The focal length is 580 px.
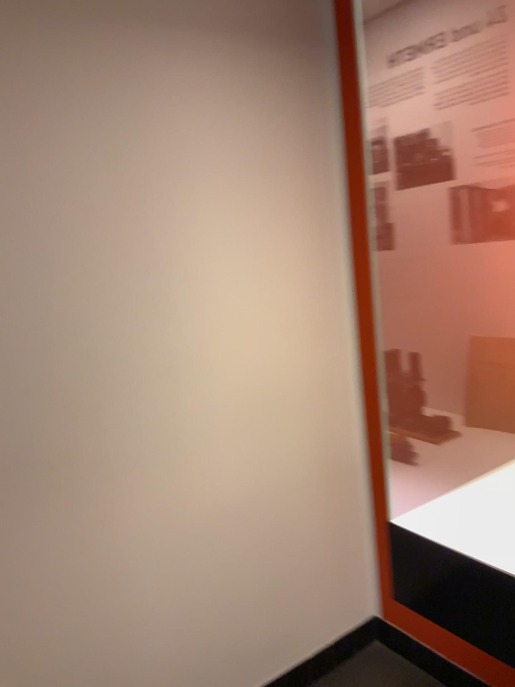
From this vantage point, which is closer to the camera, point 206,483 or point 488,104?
point 488,104

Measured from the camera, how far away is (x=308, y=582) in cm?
183

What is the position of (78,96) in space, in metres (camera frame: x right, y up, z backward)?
(-0.41, 0.55, -1.32)

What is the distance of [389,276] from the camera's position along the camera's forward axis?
166 centimetres

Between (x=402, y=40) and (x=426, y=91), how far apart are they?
0.16 m

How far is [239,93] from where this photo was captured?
1572 mm

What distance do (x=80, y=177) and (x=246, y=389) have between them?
2.36 ft

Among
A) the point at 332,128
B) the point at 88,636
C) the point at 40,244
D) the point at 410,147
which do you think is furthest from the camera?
the point at 332,128

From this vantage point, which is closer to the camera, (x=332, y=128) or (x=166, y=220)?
(x=166, y=220)

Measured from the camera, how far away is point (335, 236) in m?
1.81

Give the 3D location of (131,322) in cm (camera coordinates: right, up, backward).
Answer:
(-31, 3, -144)

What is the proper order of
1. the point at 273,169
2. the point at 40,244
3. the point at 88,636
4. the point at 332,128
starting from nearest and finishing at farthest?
the point at 40,244, the point at 88,636, the point at 273,169, the point at 332,128

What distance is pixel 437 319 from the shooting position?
1.60 metres

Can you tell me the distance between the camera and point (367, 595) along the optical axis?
1970mm

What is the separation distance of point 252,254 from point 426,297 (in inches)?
19.9

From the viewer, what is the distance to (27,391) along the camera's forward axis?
1.30 meters

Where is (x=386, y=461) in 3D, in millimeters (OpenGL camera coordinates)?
(403, -390, -1786)

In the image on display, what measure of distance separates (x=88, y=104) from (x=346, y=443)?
1248 mm

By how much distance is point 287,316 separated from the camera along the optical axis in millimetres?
1720

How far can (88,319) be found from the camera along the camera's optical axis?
4.52 ft

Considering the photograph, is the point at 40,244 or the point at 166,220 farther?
the point at 166,220

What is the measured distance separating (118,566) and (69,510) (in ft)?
0.69

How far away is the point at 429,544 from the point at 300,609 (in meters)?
1.04
